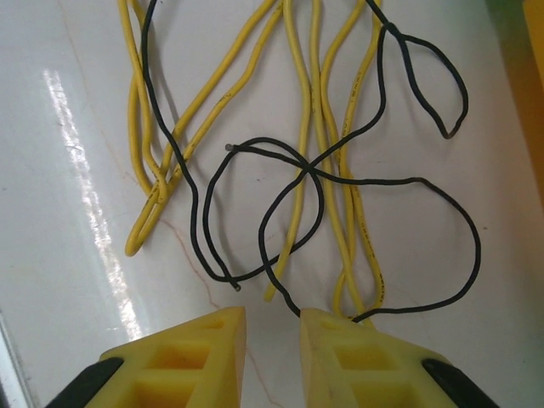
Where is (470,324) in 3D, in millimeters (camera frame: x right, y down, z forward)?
(80, 48, 133)

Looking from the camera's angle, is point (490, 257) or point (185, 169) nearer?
point (185, 169)

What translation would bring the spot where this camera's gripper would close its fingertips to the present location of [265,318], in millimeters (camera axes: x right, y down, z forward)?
(-3, 9, 29)

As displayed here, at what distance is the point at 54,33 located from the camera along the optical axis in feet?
0.364

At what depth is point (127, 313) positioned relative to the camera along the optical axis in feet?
0.385

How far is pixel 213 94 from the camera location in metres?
0.117

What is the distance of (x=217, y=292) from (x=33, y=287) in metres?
0.063

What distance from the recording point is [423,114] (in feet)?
0.416

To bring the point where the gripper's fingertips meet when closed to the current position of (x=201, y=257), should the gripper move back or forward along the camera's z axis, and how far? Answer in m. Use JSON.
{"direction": "forward", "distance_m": 0.024}

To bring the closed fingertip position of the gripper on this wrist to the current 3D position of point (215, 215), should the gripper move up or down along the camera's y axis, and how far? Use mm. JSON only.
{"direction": "up", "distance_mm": 30}

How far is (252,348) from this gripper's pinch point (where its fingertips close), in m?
0.036

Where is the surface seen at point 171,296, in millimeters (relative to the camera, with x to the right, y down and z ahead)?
(-35, 33, 119)

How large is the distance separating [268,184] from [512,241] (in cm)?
10.2

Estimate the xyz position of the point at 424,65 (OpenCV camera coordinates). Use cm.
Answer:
(5.9, -5.3, 12.6)

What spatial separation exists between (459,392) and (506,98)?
12.2cm

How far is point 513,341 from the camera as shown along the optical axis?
0.444 ft

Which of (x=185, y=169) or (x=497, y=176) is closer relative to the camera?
(x=185, y=169)

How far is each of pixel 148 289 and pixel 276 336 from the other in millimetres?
50

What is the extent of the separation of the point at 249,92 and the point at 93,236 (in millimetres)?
74

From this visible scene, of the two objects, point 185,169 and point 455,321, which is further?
point 455,321

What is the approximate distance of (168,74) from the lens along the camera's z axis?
4.54 inches

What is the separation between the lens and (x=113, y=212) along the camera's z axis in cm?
11.5

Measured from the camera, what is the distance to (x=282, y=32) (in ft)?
0.391

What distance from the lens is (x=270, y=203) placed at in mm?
121

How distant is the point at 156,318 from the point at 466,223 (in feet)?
0.403
